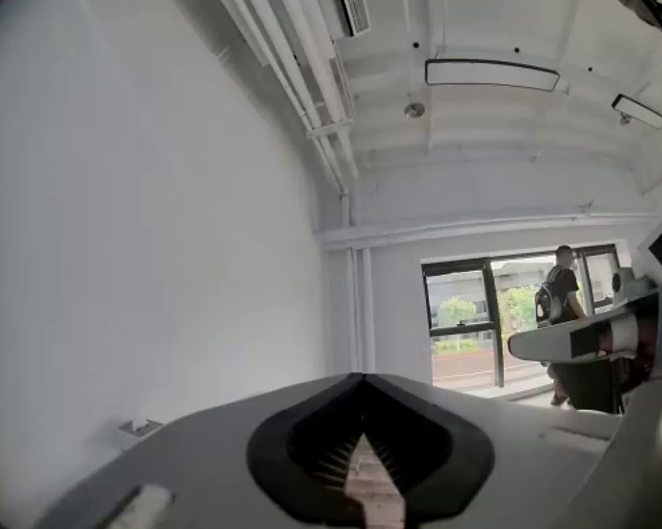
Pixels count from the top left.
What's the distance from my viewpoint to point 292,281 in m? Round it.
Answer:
1.6 m
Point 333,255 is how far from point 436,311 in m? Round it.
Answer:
1.5 m
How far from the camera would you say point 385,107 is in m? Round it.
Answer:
1.9 m
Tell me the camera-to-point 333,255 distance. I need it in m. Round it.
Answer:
2.5 m
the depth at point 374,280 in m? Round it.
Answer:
2.2 m
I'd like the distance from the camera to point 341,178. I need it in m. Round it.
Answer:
2.2 m
